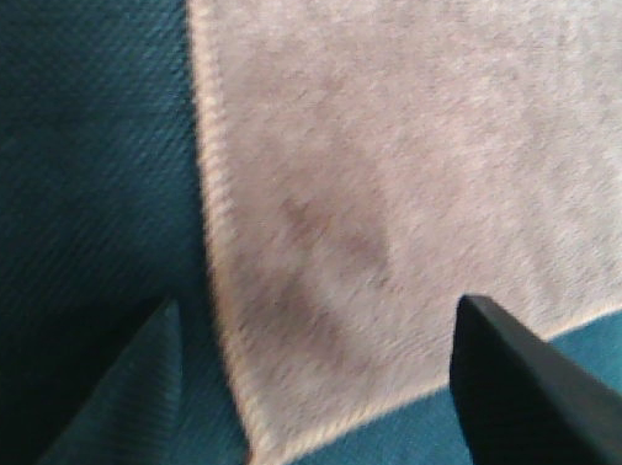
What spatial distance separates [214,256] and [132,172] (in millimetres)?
23

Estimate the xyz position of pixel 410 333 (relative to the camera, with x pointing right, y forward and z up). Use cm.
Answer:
(2.5, 15.3, -2.5)

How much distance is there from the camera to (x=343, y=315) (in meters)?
0.14

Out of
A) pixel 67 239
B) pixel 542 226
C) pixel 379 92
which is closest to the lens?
pixel 67 239

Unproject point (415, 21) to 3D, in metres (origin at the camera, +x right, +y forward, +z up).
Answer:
(0.025, 0.142, 0.051)

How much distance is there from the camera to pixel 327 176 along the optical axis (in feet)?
0.44

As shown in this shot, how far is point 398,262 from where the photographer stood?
0.485 ft

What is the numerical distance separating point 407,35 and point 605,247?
10.3 centimetres

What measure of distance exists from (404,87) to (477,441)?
78 mm

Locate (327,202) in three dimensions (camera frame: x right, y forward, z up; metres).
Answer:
(0.004, 0.134, 0.007)

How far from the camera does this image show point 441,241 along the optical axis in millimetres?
155

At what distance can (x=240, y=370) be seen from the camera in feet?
0.42

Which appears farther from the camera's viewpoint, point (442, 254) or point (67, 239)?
point (442, 254)

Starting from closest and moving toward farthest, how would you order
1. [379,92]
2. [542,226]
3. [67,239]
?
[67,239]
[379,92]
[542,226]

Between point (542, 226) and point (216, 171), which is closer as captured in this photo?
point (216, 171)

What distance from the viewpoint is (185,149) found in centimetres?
11.5

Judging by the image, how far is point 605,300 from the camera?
0.653ft

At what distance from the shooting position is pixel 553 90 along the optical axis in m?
0.17

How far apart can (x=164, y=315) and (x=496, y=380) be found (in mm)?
57

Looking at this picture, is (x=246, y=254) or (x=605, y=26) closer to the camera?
(x=246, y=254)

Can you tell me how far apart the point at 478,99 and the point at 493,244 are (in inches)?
1.56

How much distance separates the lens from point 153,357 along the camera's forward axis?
0.342 feet

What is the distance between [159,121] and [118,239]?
23 mm
